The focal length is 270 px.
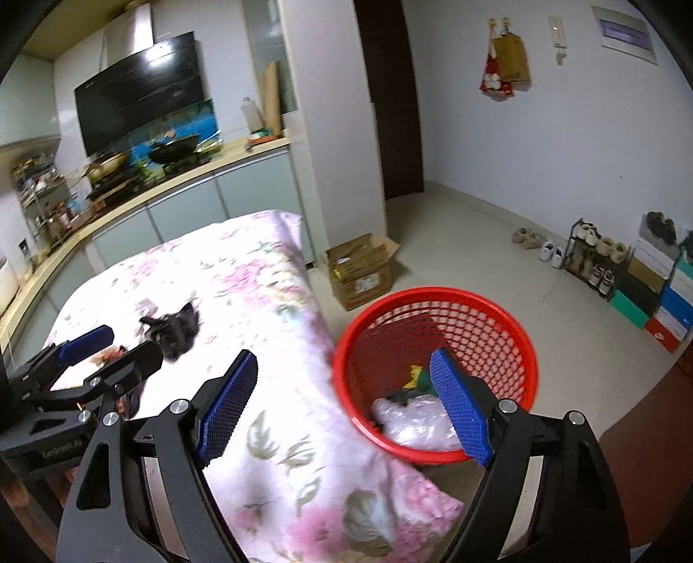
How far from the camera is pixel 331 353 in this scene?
275 mm

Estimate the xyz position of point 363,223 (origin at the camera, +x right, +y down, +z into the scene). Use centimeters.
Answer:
(9.2, -29.4, 125.6)

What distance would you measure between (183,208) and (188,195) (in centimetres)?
6.3

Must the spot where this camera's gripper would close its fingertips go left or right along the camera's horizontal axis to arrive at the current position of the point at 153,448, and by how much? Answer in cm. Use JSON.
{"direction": "left", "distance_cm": 6.2}

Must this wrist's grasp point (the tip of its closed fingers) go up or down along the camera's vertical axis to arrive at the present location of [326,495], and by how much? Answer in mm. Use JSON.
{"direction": "down", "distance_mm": 110}

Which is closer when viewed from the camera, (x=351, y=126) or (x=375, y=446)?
(x=375, y=446)

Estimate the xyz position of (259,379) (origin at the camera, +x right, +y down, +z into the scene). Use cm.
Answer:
(-7.8, 8.7, 22.7)

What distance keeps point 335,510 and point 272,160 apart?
1304mm

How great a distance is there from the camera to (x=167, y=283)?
402 millimetres

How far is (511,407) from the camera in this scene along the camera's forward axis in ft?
0.22

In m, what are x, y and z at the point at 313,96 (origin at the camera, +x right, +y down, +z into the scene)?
(-0.119, -0.725, 0.838)

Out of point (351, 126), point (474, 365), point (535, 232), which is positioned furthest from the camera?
point (535, 232)

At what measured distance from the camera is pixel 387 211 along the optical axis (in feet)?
6.87

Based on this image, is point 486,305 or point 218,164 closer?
point 486,305

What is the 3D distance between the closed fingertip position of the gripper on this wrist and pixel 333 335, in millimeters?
1042

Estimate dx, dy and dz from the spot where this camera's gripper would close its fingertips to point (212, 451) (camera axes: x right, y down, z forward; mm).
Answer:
(-42, 15, -66)

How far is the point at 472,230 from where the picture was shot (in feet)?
5.54

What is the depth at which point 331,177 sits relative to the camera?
1.06 m

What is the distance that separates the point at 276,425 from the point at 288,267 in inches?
9.29

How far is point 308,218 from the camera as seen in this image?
1349 mm

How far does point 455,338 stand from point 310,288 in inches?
8.33

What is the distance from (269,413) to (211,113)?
1.78 metres

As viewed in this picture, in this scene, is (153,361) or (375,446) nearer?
(153,361)

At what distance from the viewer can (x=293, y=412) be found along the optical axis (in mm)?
196

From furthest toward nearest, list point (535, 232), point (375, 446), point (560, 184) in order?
point (535, 232) → point (560, 184) → point (375, 446)

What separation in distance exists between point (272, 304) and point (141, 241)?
3.821 ft

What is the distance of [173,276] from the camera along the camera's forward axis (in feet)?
1.36
